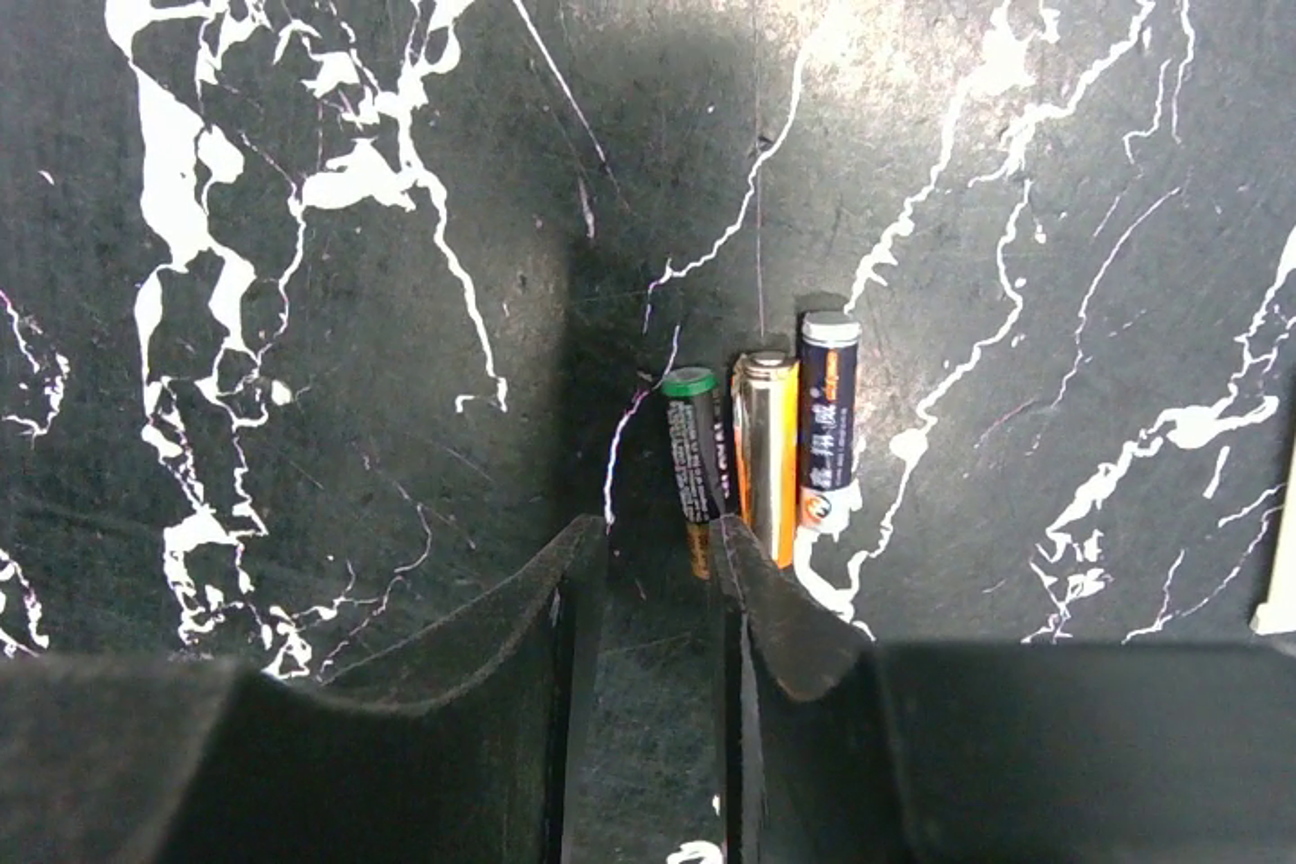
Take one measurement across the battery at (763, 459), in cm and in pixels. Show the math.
True size ≈ 1.1 cm
Edges: (737, 459), (794, 459)
Size in the image = 794 - 737 = 57 px
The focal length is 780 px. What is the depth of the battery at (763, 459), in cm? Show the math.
Depth = focal length * true size / size in the image = 780 * 1.1 / 57 = 15.1 cm
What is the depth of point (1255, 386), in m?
0.149
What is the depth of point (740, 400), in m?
0.143
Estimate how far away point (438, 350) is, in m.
0.147
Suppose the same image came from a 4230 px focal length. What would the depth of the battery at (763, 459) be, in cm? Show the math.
Depth = focal length * true size / size in the image = 4230 * 1.1 / 57 = 81.6 cm
